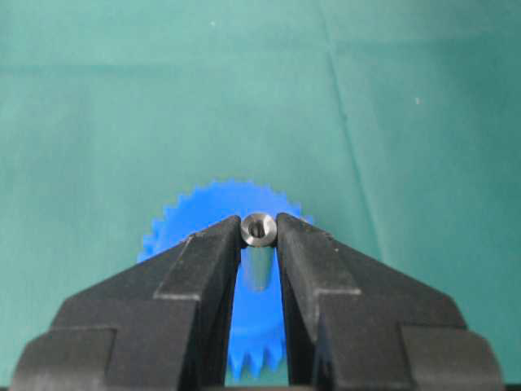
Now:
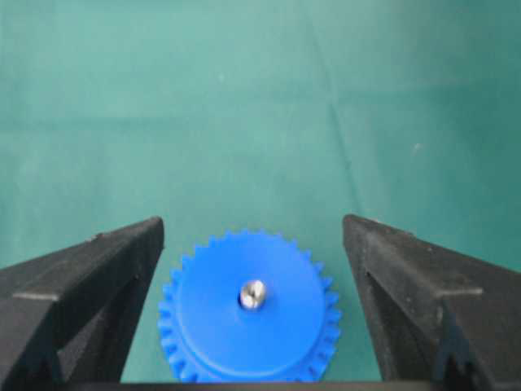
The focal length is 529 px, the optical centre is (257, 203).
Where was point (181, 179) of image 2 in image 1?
[169, 129]
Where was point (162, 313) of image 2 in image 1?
hidden
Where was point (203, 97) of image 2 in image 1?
[195, 43]
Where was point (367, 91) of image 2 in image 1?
[367, 41]
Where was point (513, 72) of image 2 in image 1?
out of view
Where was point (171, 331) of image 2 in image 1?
hidden
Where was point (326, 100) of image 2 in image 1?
[324, 49]
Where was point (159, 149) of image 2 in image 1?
[147, 97]
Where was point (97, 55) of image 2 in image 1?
out of view
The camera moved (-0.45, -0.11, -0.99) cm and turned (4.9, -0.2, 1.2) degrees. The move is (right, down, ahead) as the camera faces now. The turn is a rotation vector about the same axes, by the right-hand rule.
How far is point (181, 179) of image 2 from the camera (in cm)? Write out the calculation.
Same point in image 1: (169, 129)
Lens distortion: small
Without the rotation = (169, 129) rotated by (-4.9, 0.2, -1.2) degrees = (171, 177)
Disparity in x = 171 - 181 = -10 px
Pixels from centre = 171 - 257 = -86 px
Depth = (focal length * move right - pixels from centre * move ahead) / disparity = (529 * (-0.45) - (-86) * (-0.99)) / (-10) = (-238.05 - 85.14) / (-10) = -323.19 / (-10) = 32.3 cm
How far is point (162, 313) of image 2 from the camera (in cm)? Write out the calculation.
Same point in image 1: hidden, so can't triangulate
Depth ~ 26.2 cm
